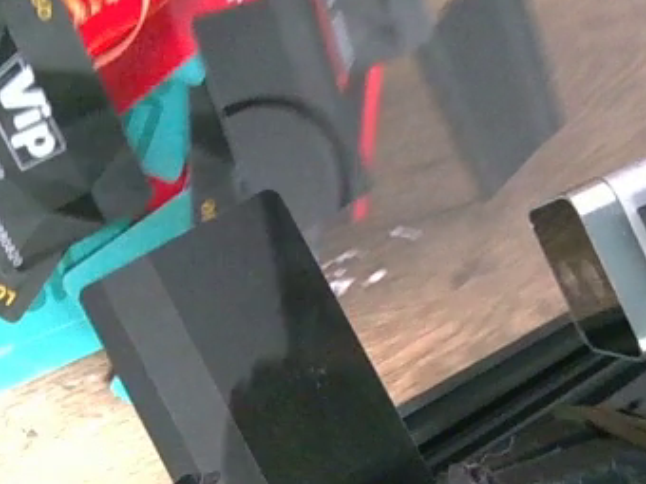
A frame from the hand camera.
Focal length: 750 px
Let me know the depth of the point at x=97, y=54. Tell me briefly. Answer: I'd say 9.2 in.
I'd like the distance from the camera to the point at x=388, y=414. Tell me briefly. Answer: Roughly 6.9 in from the viewpoint.
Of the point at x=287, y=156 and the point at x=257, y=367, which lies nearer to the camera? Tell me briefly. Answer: Looks like the point at x=257, y=367.
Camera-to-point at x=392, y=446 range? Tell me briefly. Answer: Somewhere near 6.9 in.
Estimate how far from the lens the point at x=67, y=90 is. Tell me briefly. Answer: Approximately 9.0 in.
